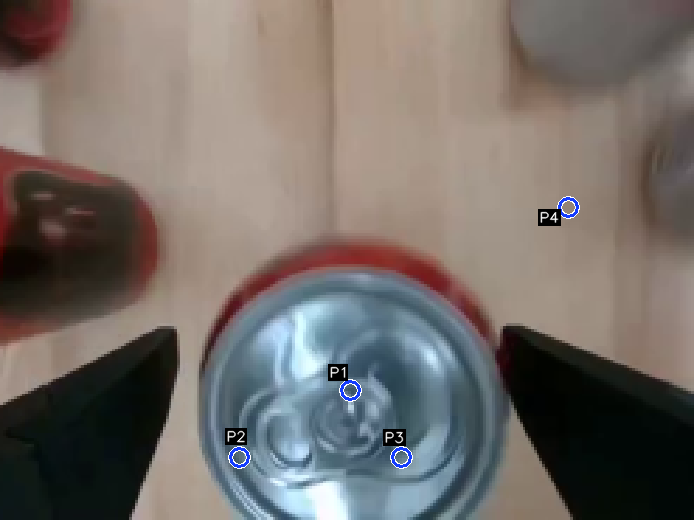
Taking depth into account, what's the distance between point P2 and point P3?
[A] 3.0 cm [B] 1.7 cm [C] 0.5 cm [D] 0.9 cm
[A]
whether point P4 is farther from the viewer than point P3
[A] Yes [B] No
[A]
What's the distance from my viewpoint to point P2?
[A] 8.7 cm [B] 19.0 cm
[A]
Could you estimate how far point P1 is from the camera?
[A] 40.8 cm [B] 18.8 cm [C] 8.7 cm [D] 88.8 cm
[C]
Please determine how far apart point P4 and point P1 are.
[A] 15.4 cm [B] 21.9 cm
[A]
